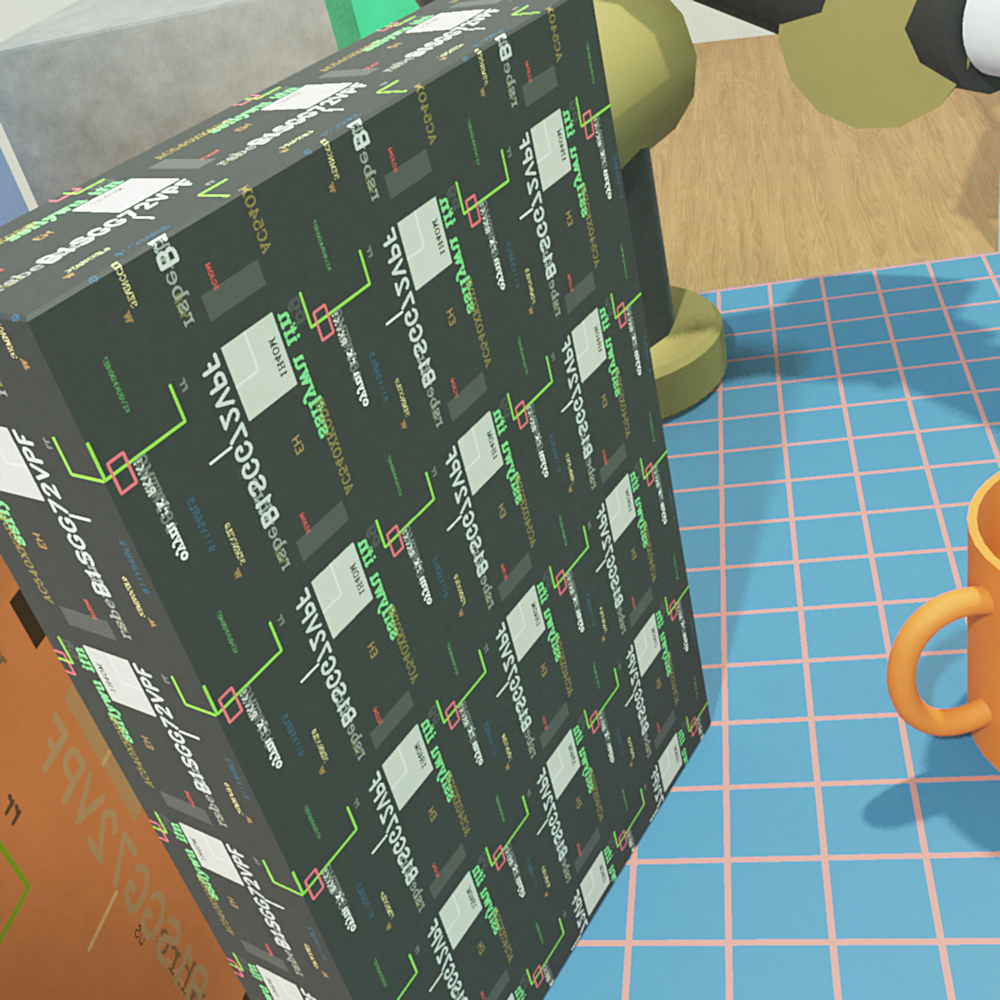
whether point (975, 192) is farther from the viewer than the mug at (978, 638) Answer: Yes.
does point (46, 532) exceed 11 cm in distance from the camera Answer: Yes.
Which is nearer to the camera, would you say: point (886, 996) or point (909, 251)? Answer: point (886, 996)
